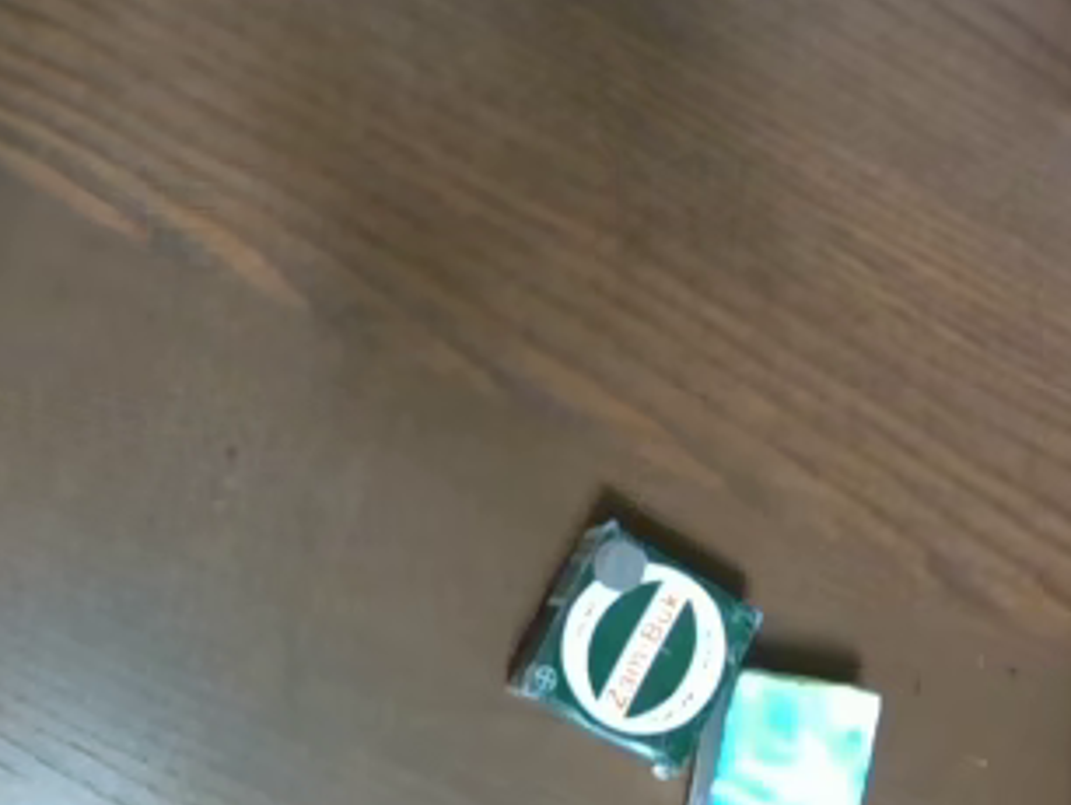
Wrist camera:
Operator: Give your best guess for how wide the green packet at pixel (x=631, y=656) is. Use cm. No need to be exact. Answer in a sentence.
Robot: I'd put it at 7 cm.
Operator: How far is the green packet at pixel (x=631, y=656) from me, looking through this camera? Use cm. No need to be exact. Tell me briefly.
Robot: About 38 cm from the camera.
